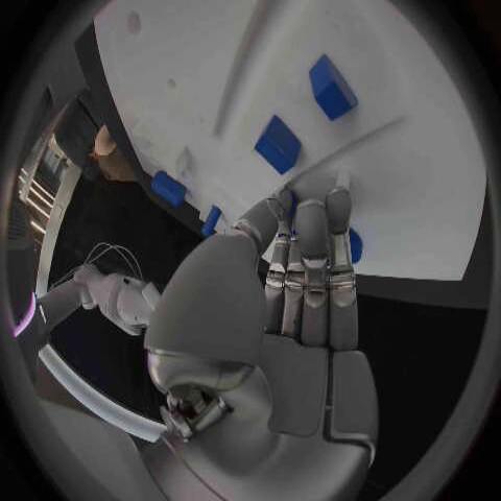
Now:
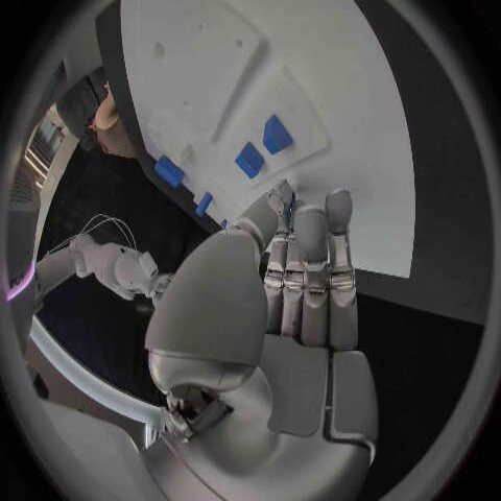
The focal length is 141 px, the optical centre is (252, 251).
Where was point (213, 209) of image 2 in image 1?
[223, 224]
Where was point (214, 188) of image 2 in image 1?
[222, 199]
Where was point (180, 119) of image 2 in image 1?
[169, 114]
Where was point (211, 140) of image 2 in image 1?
[213, 130]
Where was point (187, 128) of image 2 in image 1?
[180, 125]
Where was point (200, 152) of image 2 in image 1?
[201, 155]
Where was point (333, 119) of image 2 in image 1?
[405, 73]
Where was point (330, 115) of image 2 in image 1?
[401, 66]
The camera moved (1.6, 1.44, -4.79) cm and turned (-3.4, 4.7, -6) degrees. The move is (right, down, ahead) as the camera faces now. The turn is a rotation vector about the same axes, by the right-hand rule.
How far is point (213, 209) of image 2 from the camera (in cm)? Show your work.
Match in image 1: (223, 224)
Lens distortion: too large to triangulate
Depth by eye ≈ 29.2 cm
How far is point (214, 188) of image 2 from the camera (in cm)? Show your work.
Match in image 1: (222, 199)
Lens distortion: too large to triangulate
Depth by eye ≈ 22.1 cm
